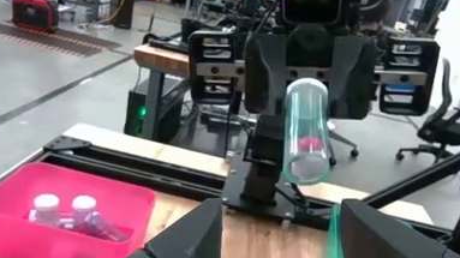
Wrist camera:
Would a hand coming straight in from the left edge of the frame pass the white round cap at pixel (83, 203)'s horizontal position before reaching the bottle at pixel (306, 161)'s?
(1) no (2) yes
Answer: 2
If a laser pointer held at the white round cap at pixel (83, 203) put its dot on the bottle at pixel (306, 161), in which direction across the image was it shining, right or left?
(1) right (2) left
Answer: 1
